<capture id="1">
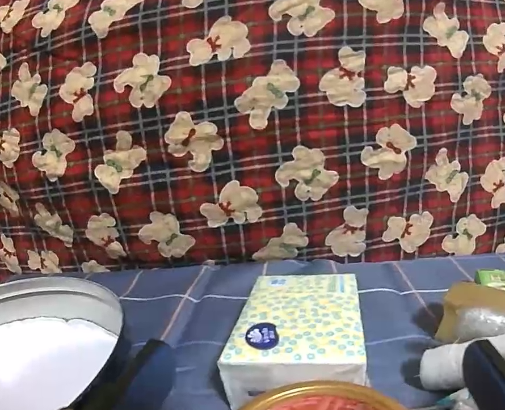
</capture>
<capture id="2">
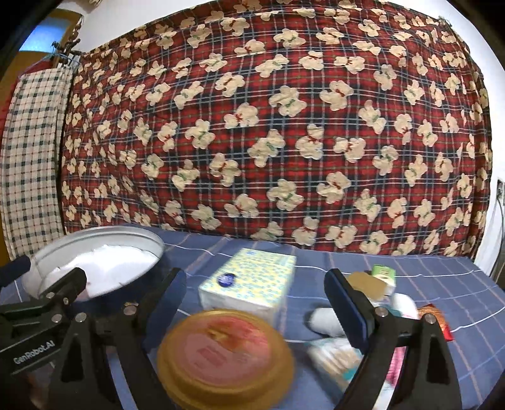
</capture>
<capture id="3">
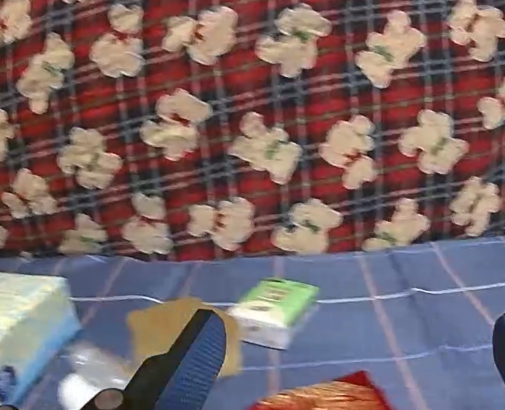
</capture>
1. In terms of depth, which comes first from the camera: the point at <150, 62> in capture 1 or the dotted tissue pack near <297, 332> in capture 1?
The dotted tissue pack near <297, 332> in capture 1 is nearer.
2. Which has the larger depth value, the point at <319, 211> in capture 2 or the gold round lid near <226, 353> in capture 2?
The point at <319, 211> in capture 2 is more distant.
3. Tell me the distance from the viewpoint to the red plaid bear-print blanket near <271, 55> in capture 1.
15.3 inches, roughly.
